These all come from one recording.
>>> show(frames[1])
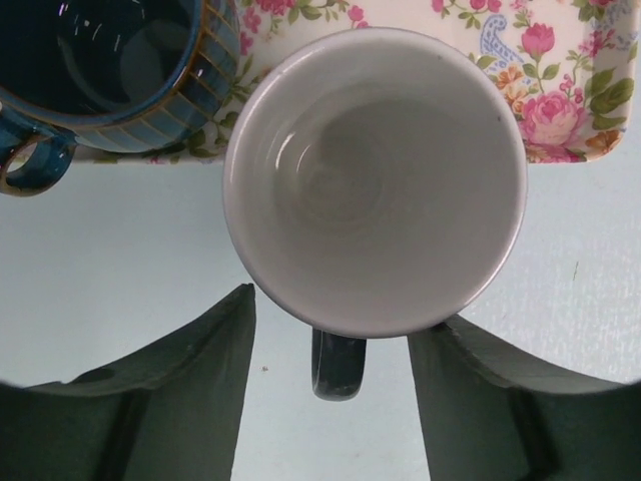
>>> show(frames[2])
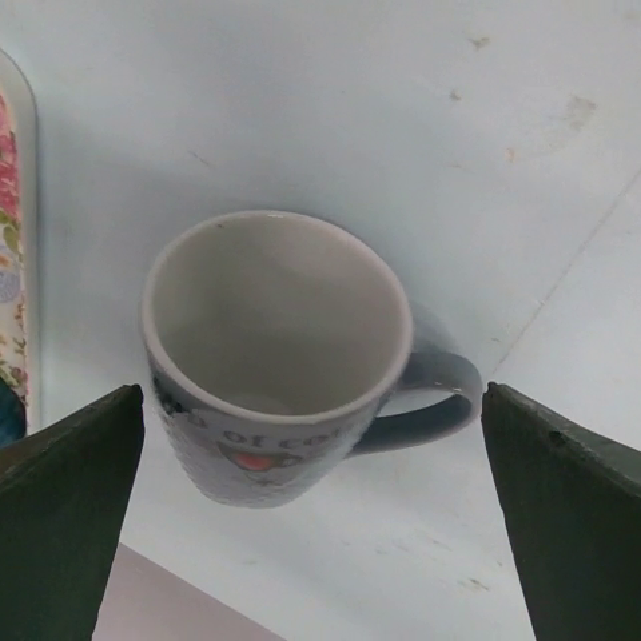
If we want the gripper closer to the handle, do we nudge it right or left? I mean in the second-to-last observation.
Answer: left
